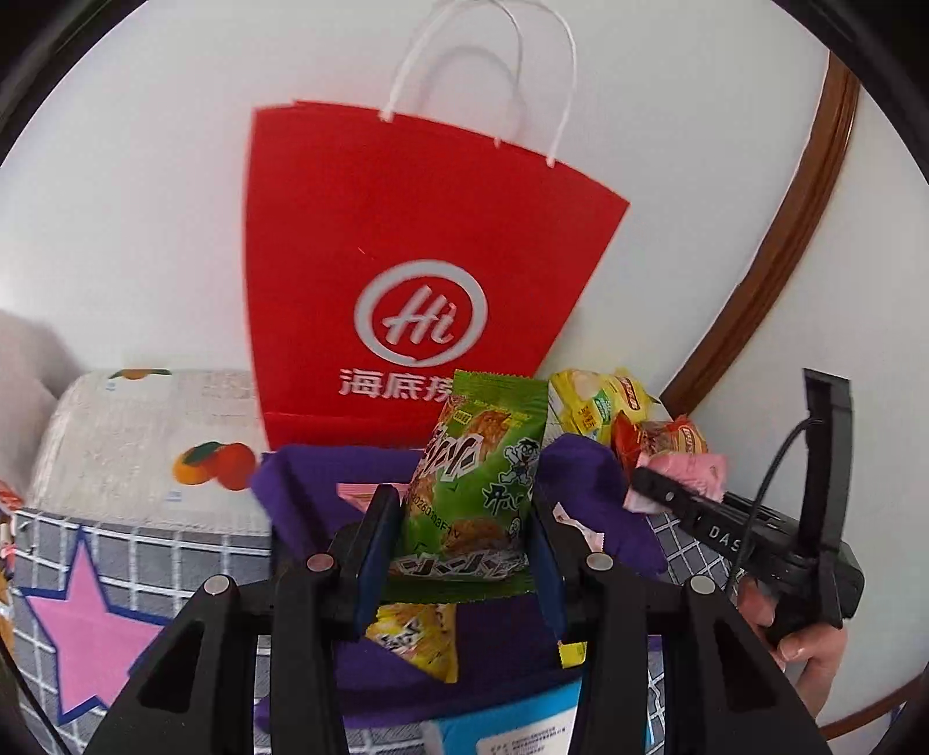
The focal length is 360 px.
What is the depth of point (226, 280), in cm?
26.6
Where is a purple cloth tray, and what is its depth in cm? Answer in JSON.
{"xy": [508, 651], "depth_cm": 22.7}
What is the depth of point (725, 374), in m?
0.548
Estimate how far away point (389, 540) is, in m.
0.092
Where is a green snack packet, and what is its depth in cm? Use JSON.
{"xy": [469, 496], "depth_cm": 9.2}
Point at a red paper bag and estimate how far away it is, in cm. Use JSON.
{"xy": [411, 252], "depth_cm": 18.5}
